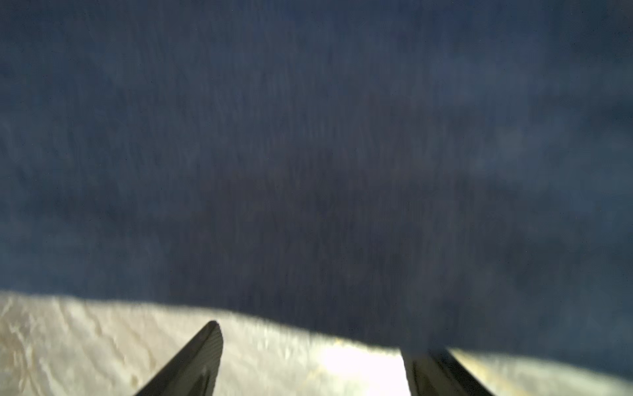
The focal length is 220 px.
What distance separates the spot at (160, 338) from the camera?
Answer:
Roughly 11.8 cm from the viewpoint.
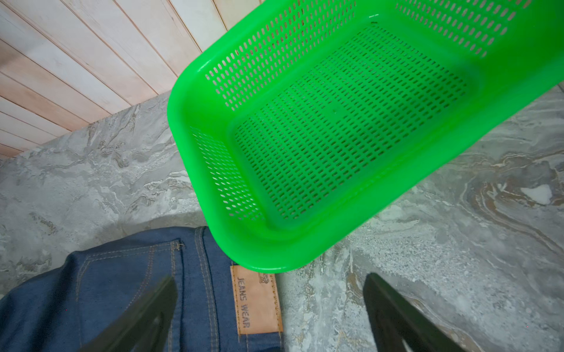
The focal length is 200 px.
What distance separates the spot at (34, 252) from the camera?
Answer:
Roughly 39.0 cm from the viewpoint.
